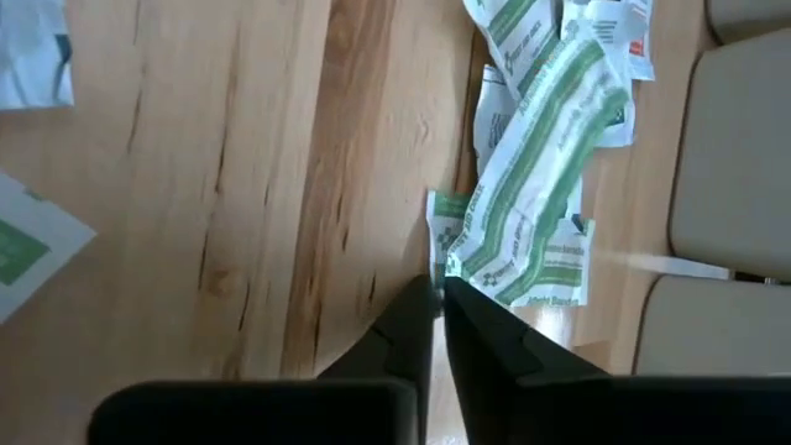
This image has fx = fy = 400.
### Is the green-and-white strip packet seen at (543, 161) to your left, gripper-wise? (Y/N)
N

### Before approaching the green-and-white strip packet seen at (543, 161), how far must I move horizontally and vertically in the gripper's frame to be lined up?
right: 32 mm and up: 31 mm

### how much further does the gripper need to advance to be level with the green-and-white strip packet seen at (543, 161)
23 mm

